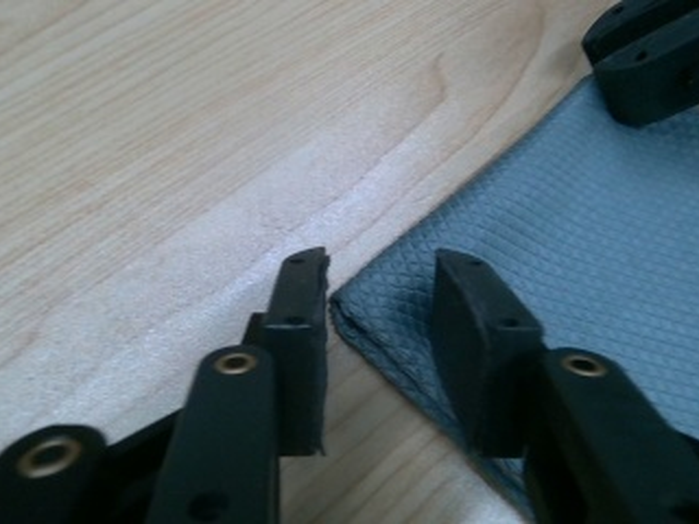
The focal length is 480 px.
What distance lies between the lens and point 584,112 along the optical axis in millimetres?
132

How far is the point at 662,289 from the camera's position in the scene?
4.24 inches

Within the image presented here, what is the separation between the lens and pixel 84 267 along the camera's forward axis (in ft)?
0.368

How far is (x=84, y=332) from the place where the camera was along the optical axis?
10.6 cm

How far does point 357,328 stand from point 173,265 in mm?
50

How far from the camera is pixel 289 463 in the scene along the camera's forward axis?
10.0cm

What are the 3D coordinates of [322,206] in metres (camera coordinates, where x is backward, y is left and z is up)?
(-0.125, 0.007, 0.015)

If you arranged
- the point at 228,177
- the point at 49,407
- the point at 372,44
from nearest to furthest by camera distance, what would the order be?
the point at 49,407 < the point at 228,177 < the point at 372,44

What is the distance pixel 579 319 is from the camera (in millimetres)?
103

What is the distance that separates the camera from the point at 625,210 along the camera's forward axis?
119 mm

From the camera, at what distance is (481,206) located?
0.112m

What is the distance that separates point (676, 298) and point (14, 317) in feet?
0.491

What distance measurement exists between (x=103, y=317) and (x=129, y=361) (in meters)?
0.013

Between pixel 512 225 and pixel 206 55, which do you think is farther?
pixel 206 55

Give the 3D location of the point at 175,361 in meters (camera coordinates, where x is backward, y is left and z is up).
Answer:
(-0.106, 0.039, -0.022)

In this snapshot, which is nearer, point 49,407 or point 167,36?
point 49,407

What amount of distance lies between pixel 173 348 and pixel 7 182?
6.4 centimetres
